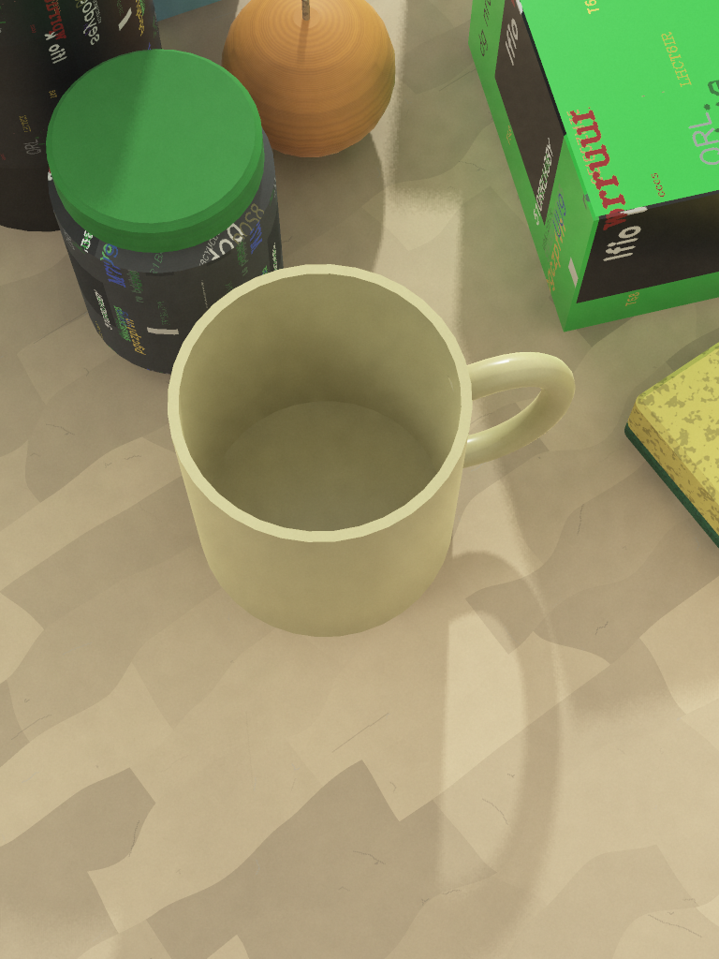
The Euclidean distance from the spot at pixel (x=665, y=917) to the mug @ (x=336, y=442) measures 0.179 metres.
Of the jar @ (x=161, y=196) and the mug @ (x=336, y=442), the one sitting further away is the mug.
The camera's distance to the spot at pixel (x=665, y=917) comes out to 0.464 metres.
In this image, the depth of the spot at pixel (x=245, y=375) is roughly 0.482 metres.
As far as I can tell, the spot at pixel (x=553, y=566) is 0.504 metres from the camera.
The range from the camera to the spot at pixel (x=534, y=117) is 0.507 metres.
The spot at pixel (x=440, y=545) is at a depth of 0.474 metres.
